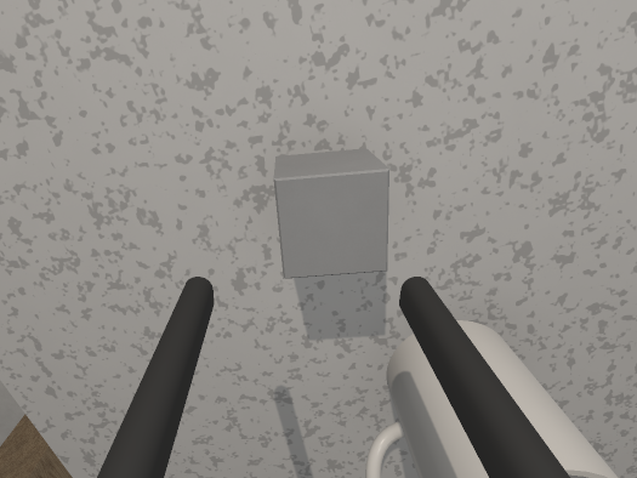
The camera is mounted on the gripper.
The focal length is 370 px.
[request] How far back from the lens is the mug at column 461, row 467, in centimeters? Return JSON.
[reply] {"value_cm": 18.4}
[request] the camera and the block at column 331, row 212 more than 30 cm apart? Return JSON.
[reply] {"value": false}
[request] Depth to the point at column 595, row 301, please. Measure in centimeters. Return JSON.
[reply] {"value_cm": 26.4}
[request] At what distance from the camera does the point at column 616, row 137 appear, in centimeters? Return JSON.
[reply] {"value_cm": 22.0}
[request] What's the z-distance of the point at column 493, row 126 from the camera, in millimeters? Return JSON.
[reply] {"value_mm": 211}
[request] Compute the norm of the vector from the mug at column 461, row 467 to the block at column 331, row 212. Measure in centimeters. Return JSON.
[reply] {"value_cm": 13.2}
